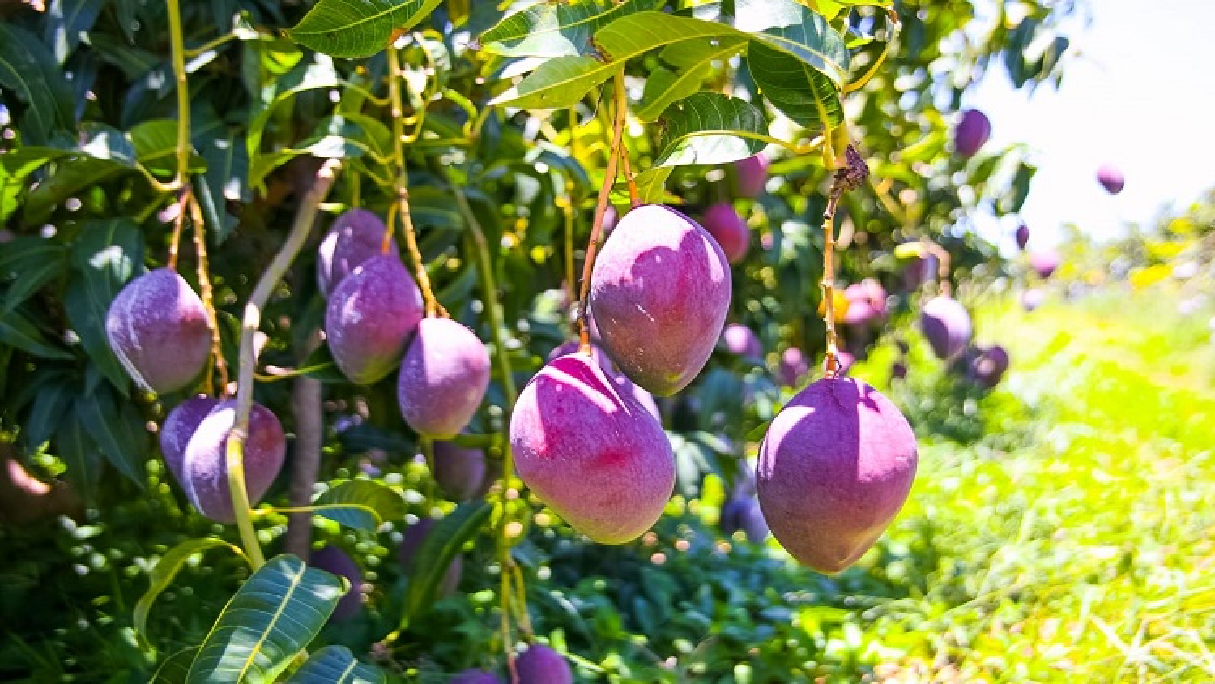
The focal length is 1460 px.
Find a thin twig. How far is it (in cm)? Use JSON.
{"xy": [250, 357], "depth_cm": 115.3}
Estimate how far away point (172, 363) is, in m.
1.15
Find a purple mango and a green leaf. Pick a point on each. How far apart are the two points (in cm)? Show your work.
Purple mango: at (835, 472), depth ≈ 82.7 cm
Green leaf: at (613, 51), depth ≈ 80.3 cm
Difference in the image plane ≈ 26.5 cm
Depth difference = 82.7 − 80.3 = 2.4 cm
Distance = √(difference in the image plane² + depth difference²) = √(26.5² + 2.4²) = 26.6 cm
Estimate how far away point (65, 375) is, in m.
1.45
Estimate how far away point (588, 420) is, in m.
0.84
